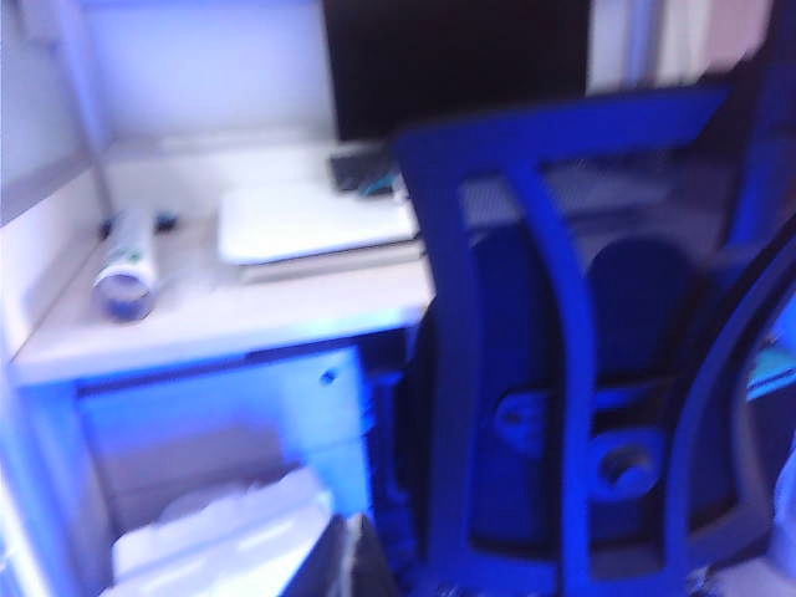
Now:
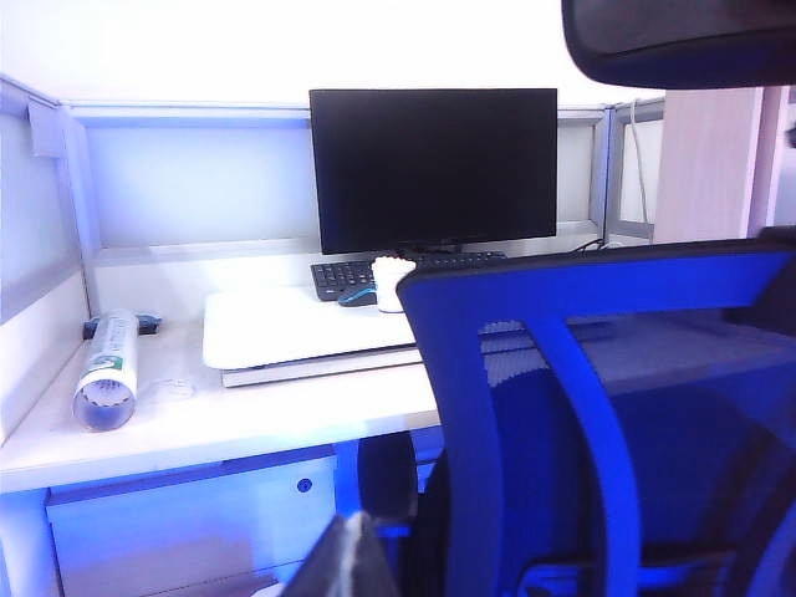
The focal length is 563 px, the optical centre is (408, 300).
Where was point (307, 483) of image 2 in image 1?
[332, 374]
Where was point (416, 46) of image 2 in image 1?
out of view
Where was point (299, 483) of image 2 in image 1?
[324, 374]
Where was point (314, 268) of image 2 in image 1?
[330, 161]
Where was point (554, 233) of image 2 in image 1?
hidden
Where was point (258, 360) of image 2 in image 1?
[276, 252]
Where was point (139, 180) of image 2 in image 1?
[142, 68]
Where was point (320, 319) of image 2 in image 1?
[338, 212]
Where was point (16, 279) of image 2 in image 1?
[23, 172]
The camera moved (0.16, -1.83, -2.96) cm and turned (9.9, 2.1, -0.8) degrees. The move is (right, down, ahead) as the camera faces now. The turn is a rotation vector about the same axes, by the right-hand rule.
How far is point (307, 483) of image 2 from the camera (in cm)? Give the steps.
Same point in image 1: (332, 374)
Lens distortion: small
Without the rotation = (332, 374) rotated by (-9.9, -2.1, 0.8) degrees = (306, 476)
Disparity in y = 476 - 483 = -7 px, too small to triangulate
Depth by eye ≈ 91.6 cm
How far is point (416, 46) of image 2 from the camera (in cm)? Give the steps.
Same point in image 1: out of view, so can't triangulate
Depth by eye ≈ 127.4 cm
